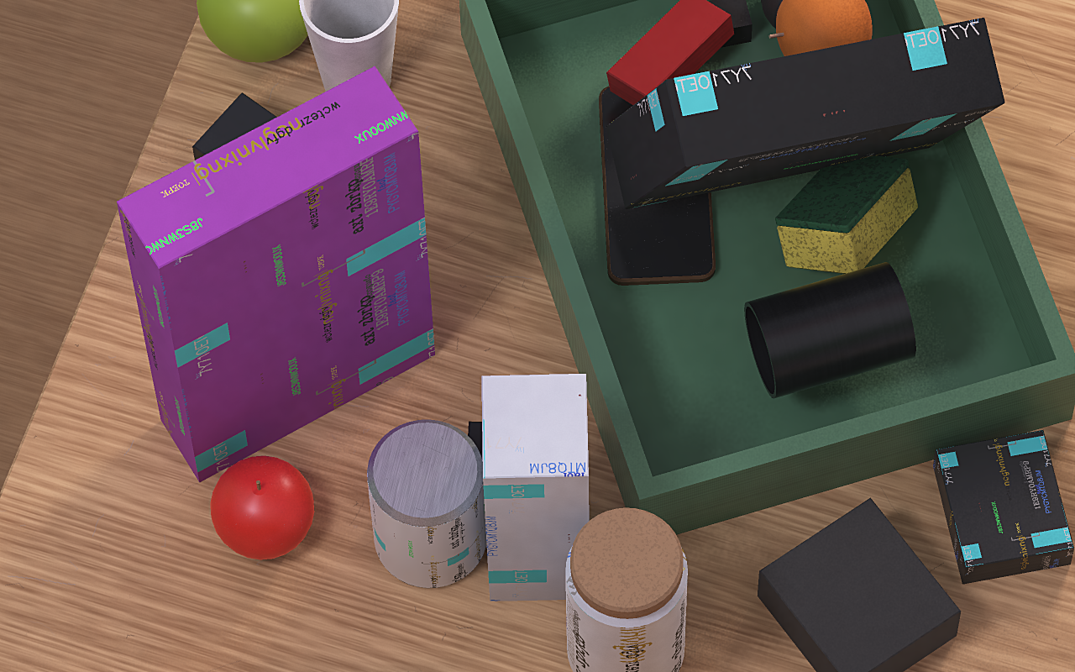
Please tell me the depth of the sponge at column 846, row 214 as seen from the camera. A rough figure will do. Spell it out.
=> Three hundred eleven centimetres.
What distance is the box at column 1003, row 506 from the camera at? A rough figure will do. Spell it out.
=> Three hundred eight centimetres.
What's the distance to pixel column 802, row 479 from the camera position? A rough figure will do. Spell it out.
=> Three hundred nine centimetres.
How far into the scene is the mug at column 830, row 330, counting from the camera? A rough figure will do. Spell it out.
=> Three hundred six centimetres.
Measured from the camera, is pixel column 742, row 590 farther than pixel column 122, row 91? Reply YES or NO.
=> NO.
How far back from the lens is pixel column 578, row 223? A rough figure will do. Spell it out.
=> Three hundred twenty centimetres.
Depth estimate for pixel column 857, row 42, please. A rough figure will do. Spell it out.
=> Three hundred three centimetres.
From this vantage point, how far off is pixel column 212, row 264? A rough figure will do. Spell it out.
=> Two hundred eighty-seven centimetres.
